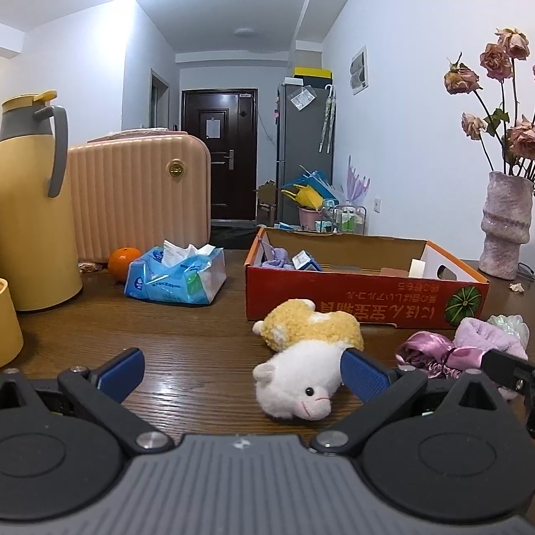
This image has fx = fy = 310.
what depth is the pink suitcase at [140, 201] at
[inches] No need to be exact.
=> 20 inches.
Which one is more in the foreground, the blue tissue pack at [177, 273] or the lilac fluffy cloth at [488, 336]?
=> The lilac fluffy cloth.
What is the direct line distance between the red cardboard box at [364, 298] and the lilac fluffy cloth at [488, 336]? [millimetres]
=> 156 millimetres.
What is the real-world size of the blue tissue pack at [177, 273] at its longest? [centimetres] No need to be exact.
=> 15 centimetres.
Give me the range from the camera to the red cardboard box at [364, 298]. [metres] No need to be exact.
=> 0.34 metres.
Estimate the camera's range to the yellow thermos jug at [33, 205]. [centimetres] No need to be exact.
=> 33 centimetres.
